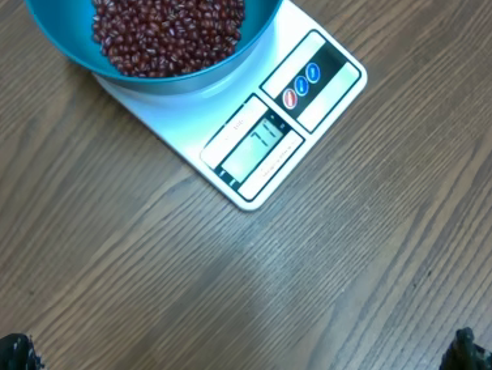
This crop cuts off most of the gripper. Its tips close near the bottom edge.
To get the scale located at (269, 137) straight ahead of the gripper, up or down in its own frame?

down

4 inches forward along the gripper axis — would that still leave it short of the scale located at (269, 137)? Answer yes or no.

yes

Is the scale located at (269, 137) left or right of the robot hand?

right

